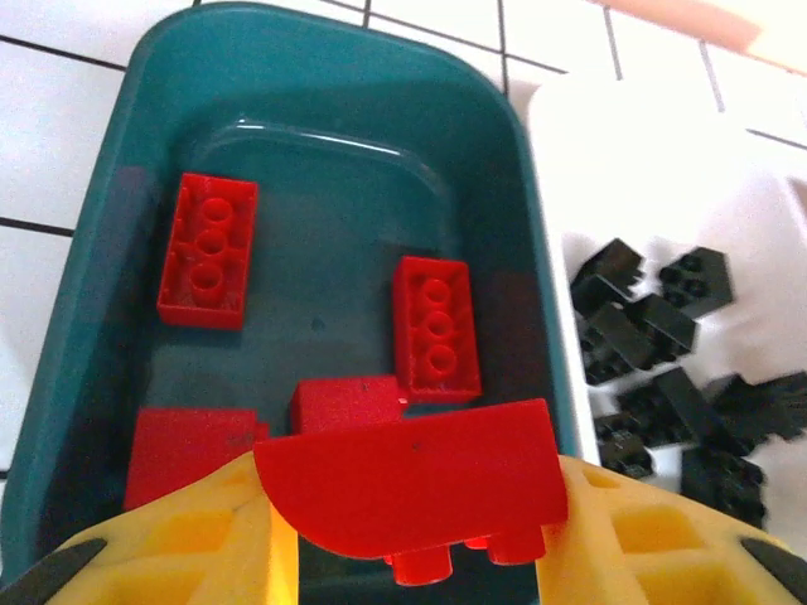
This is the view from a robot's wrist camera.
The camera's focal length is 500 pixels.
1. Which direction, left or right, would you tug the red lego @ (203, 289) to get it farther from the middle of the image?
Left
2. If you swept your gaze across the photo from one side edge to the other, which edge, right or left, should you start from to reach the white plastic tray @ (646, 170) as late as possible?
Left
